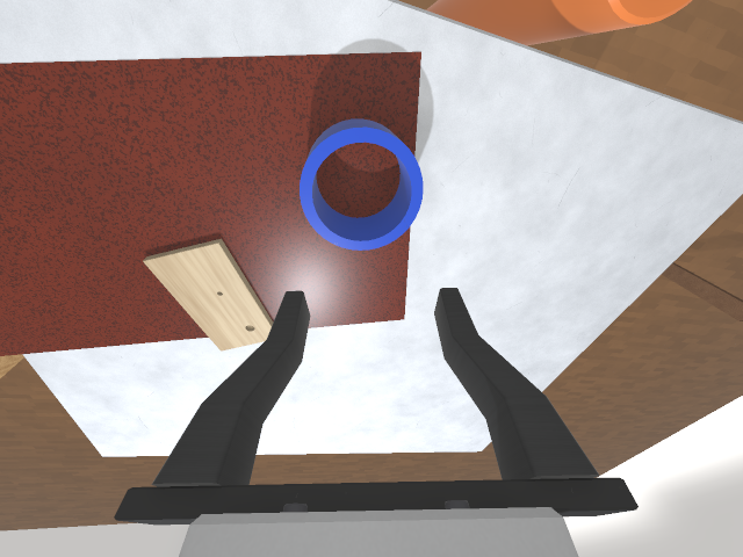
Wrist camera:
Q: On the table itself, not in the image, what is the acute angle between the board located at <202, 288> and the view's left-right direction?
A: Approx. 78 deg
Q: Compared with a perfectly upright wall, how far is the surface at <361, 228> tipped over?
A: Approx. 0 deg
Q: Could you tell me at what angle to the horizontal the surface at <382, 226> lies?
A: Approx. 90 deg
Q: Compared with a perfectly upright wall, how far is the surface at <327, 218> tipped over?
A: Approx. 1 deg
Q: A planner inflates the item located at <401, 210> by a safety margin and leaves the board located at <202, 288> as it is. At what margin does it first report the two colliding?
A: Approx. 100 mm
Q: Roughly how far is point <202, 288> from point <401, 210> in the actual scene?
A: Approx. 224 mm
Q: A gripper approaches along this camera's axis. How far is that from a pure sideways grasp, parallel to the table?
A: Approx. 53 deg
